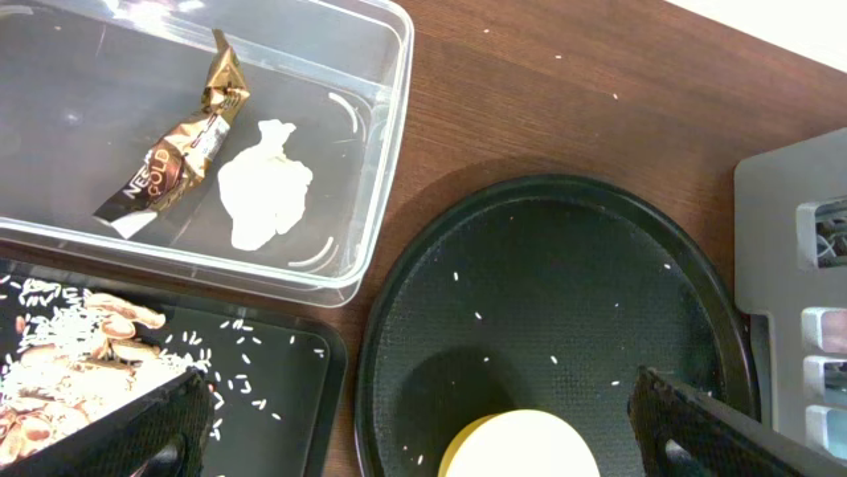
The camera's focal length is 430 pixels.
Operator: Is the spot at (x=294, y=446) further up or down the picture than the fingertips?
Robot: Down
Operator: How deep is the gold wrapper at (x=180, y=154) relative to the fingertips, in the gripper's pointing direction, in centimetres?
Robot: 22 cm
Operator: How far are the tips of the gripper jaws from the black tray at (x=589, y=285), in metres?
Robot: 0.33 m
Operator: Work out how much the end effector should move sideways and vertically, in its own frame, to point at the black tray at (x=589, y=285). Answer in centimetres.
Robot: 15 cm right, then 13 cm down
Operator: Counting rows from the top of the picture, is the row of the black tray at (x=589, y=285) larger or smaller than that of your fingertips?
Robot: Smaller
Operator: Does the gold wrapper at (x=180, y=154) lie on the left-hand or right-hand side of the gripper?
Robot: Left
